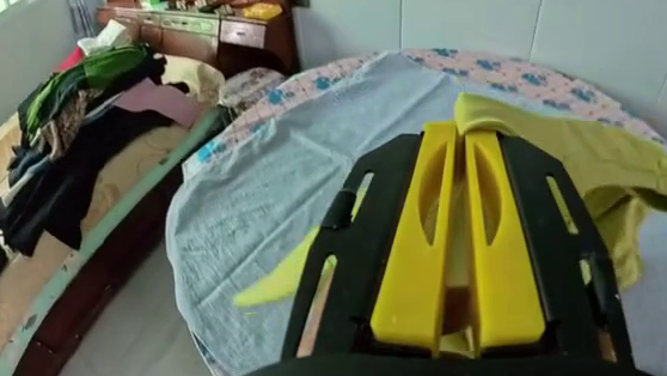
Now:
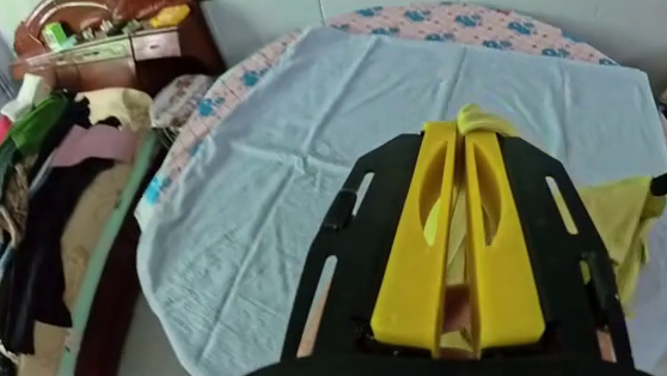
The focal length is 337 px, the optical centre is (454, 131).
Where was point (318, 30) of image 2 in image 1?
[394, 56]
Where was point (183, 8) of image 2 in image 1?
[276, 8]
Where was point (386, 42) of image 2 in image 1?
[453, 81]
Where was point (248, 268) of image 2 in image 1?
[272, 241]
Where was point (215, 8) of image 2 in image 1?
[305, 16]
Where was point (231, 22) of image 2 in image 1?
[316, 32]
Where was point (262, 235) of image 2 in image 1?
[295, 216]
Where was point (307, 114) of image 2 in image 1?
[367, 125]
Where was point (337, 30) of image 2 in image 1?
[412, 61]
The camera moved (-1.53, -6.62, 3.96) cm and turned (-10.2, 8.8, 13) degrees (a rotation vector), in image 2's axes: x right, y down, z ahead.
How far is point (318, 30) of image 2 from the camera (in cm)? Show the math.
Same point in image 1: (394, 56)
Lens distortion: too large to triangulate
Estimated depth ≈ 119.3 cm
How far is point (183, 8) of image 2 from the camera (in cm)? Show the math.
Same point in image 1: (276, 8)
Lens distortion: too large to triangulate
Estimated depth ≈ 131.3 cm
